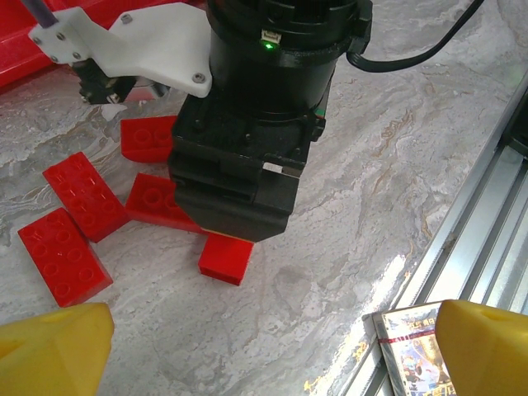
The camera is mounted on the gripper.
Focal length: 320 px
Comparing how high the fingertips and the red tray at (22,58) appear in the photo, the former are lower.
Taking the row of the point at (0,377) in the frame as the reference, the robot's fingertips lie above it.
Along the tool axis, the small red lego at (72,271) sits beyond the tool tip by 10.2 cm.
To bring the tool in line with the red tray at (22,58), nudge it left.
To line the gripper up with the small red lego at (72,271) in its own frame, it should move 13.3 cm left and 6.5 cm down.
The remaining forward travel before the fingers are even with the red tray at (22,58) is 21.1 cm.
